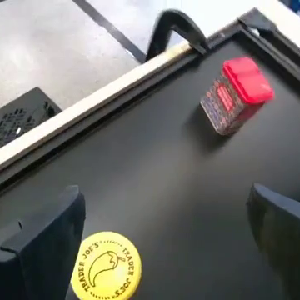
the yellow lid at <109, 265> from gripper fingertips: 0.09 m
